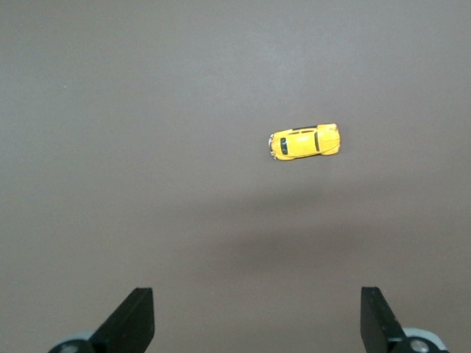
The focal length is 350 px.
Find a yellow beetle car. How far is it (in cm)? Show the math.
Position in the image: (290, 144)
Edges: (270, 146), (340, 137)
Size in the image = sqrt((340 - 270)^2 + (146 - 137)^2) = 71 px
Real size ≈ 10.8 cm
Depth = focal length * real size / size in the image = 350 * 10.8 / 71 = 53.2 cm
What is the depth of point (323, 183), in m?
0.568
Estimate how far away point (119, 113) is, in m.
0.556
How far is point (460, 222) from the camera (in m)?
0.574
